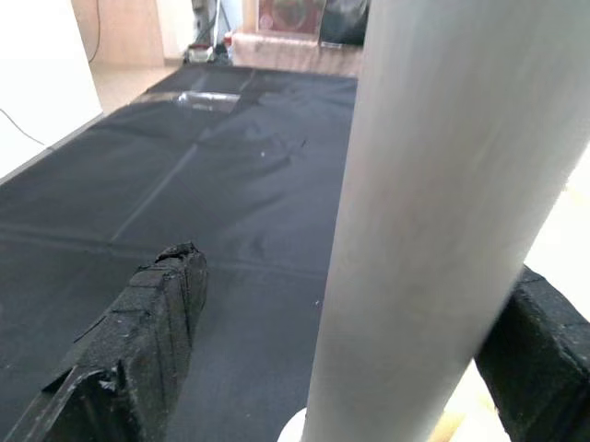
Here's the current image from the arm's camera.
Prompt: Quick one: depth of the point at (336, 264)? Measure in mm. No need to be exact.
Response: About 77 millimeters from the camera.

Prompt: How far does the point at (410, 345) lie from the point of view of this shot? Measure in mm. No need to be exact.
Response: Roughly 71 millimeters.

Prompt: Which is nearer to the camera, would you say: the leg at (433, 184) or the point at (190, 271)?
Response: The leg at (433, 184), by the look of it.

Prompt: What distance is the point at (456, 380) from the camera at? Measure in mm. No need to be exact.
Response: It's roughly 80 millimeters from the lens.

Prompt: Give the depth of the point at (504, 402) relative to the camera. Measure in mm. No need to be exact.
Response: Close to 75 millimeters.

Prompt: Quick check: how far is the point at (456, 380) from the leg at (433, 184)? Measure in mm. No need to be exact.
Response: They're about 49 millimeters apart.

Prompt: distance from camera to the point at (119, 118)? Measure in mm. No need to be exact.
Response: Around 615 millimeters.

